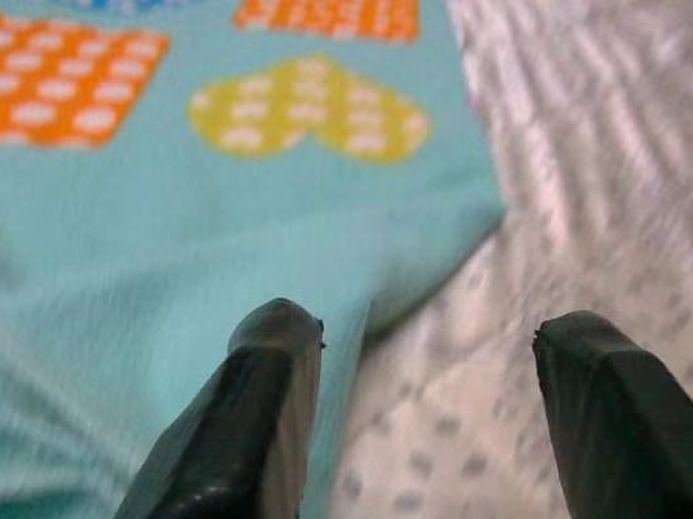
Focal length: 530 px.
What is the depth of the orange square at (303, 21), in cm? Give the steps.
True size ≈ 14.0 cm
Edges: (235, 21), (418, 21)
Size in pixels = 418 − 235 = 183 px
Depth = focal length × true size / size in pixels = 530 × 14.0 / 183 = 40.5 cm
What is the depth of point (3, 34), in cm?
31.0
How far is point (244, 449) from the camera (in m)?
0.061
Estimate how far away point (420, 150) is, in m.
0.277
